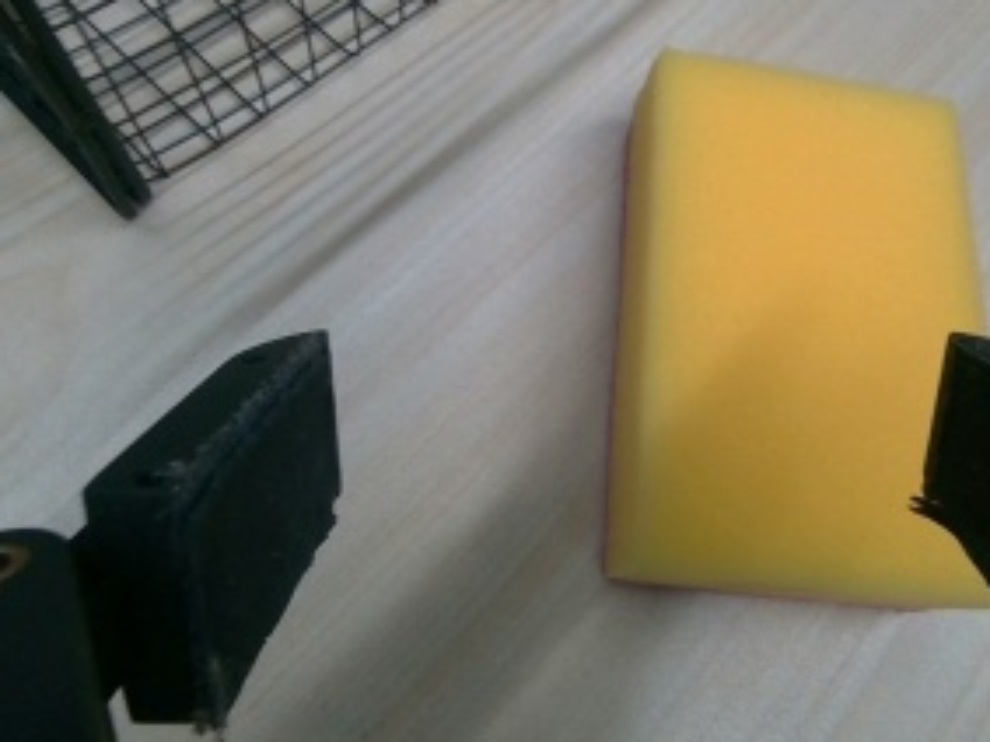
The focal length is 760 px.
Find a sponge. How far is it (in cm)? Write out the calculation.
Location: (799, 260)
Opposite edges: (799, 594), (830, 80)
Apparent span = √((830 - 799)² + (594 - 80)²) = 515 px
True span ≈ 10.7 cm
Distance = focal length × true span / apparent span = 760 × 10.7 / 515 = 15.8 cm
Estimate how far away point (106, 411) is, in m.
0.147
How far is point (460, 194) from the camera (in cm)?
17.5
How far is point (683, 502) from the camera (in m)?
0.131
